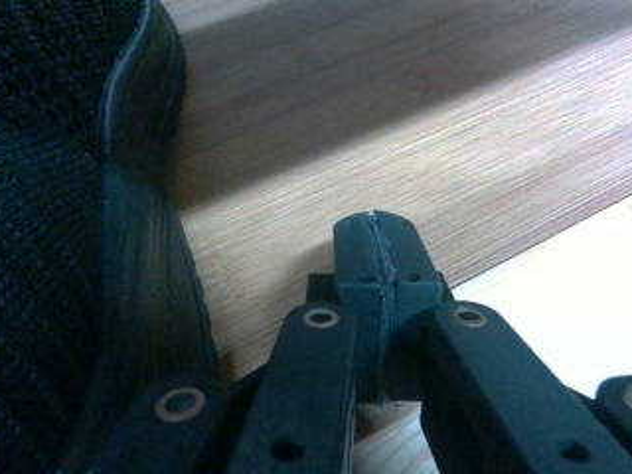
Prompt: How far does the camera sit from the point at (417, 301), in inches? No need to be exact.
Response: 3

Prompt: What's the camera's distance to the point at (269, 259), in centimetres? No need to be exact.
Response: 12

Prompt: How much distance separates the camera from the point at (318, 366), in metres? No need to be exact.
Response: 0.06

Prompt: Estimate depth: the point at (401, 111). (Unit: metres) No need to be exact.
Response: 0.14

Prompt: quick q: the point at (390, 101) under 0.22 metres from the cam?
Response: yes

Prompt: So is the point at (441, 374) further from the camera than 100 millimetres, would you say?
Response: no

